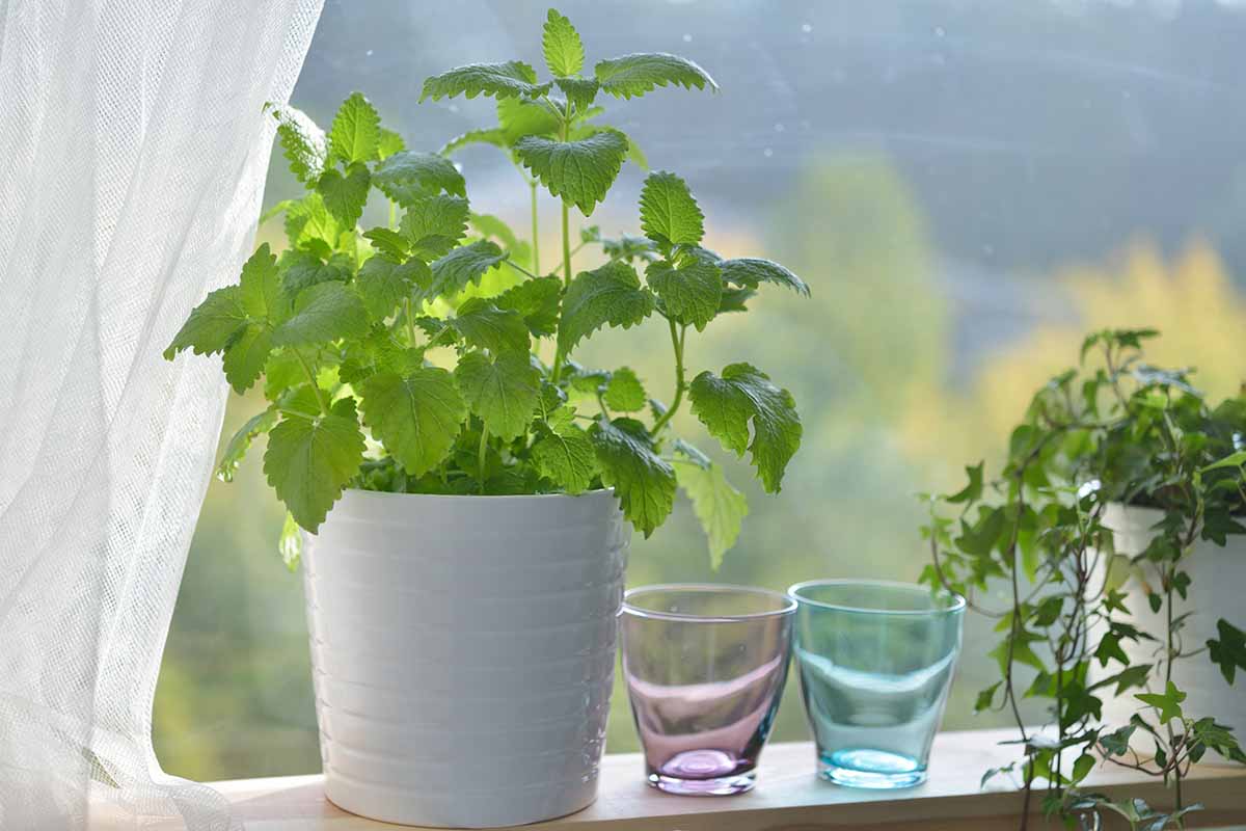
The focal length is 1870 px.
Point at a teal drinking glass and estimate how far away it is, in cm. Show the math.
Pixel: (874, 675)
Endpoints: (874, 581), (874, 785)
Size in the image = 785 - 581 = 204 px
True size ≈ 9.2 cm
Distance from the camera = focal length × true size / size in the image = 1870 × 9.2 / 204 = 84.3 cm
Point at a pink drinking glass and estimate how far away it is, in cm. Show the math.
Pixel: (704, 681)
Endpoints: (697, 794), (711, 587)
Size in the image = √((711 - 697)² + (794 - 587)²) = 207 px
True size ≈ 9.1 cm
Distance from the camera = focal length × true size / size in the image = 1870 × 9.1 / 207 = 82.2 cm
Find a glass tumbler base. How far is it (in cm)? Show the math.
Pixel: (870, 769)
Endpoints: (817, 766), (924, 774)
Size in the image = √((924 - 817)² + (774 - 766)²) = 107 px
True size ≈ 4.9 cm
Distance from the camera = focal length × true size / size in the image = 1870 × 4.9 / 107 = 85.6 cm
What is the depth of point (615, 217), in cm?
95.3
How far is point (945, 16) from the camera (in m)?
0.983
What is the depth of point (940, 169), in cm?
99.5
